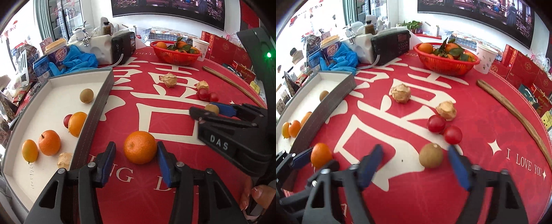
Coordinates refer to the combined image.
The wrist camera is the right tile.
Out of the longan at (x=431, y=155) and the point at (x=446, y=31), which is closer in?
longan at (x=431, y=155)

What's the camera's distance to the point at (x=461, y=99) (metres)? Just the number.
0.178

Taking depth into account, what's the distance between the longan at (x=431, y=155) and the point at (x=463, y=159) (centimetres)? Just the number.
3.1

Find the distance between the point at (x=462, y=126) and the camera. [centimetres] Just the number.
14.3

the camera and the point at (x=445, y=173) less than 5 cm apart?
no

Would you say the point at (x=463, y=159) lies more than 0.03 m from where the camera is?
yes

